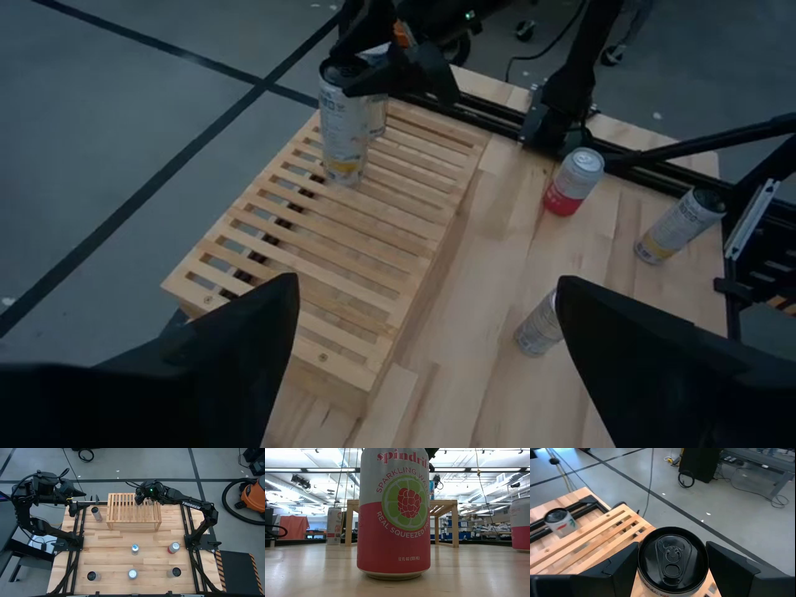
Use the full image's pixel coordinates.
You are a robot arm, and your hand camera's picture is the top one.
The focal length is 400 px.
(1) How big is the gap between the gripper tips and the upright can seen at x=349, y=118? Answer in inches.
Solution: About 14.3 in from the upright can seen at x=349, y=118.
